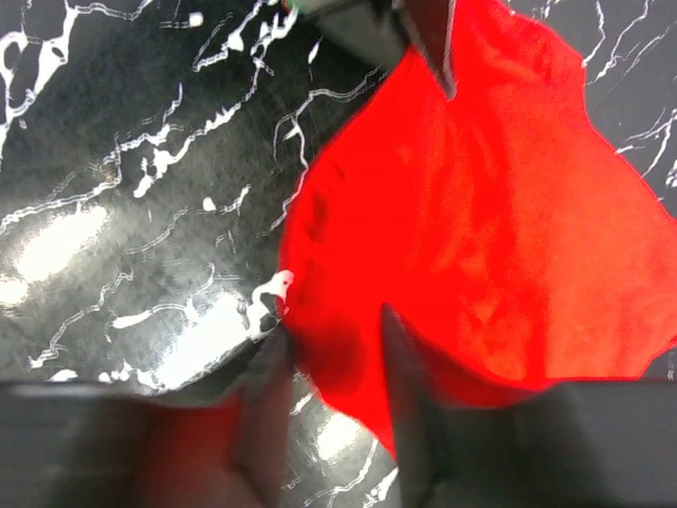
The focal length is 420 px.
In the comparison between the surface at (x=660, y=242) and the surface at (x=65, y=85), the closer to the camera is the surface at (x=65, y=85).
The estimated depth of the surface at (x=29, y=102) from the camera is 19.4 centimeters.
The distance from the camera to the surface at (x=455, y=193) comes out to 22.0 centimeters.
